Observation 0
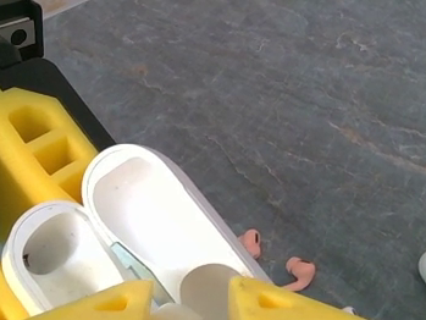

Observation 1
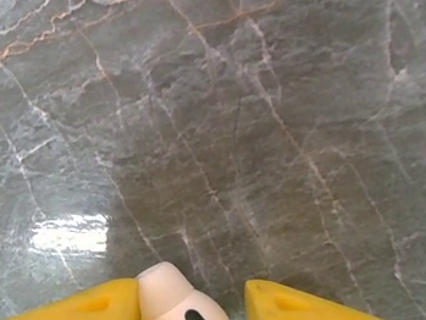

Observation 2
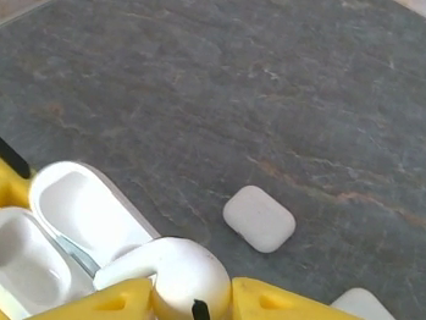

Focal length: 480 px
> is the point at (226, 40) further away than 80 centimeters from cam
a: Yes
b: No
b
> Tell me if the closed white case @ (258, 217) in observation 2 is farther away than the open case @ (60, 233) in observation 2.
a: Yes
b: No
a
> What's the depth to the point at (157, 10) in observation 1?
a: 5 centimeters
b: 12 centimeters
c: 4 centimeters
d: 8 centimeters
d
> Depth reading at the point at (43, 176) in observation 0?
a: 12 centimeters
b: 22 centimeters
a
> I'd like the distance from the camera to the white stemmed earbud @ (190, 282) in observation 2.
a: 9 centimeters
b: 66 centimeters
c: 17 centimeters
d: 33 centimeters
a
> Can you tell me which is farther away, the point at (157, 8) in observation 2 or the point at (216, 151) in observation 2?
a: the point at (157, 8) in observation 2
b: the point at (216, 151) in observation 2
a
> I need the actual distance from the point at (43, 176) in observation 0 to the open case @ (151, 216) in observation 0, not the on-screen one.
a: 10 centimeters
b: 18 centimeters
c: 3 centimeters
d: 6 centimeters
c
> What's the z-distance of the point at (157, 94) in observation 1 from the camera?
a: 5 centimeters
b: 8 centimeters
b
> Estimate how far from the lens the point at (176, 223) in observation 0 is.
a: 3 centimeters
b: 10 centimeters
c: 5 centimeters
b
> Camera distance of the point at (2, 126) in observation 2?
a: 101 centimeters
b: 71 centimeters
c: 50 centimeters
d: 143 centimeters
c
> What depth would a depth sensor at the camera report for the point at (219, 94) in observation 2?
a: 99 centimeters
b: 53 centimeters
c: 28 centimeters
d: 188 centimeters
b
